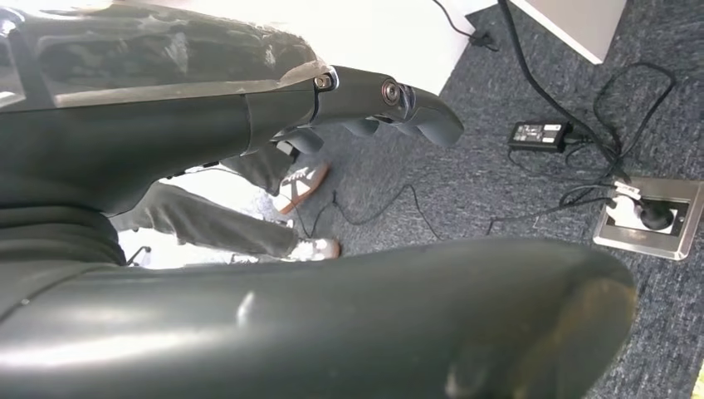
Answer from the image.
Camera-to-pixel (591, 30) range? No need to be exact. -> Approximately 64 cm.
